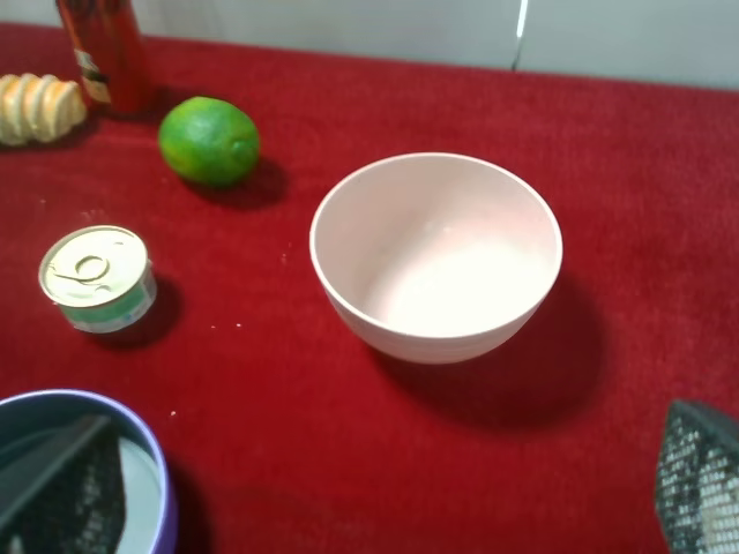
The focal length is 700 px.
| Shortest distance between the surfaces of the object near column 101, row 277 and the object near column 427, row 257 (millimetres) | 109 |
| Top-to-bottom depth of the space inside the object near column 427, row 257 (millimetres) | 66 |
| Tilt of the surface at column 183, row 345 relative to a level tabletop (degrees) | 0 |
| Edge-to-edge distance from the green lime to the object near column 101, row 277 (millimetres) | 70 |
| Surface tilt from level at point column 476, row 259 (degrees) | 30 |
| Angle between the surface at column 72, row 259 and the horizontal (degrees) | 3 |
